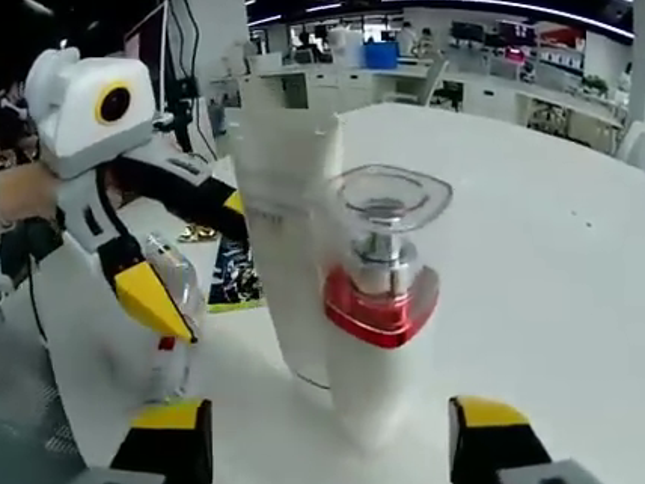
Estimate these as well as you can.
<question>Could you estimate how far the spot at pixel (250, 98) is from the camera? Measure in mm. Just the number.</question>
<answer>3492</answer>
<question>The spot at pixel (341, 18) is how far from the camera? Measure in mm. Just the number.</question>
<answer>4842</answer>
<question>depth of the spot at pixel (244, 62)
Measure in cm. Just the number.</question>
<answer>351.2</answer>
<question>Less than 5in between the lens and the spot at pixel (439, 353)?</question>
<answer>no</answer>
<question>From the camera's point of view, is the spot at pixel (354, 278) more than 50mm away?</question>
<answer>yes</answer>
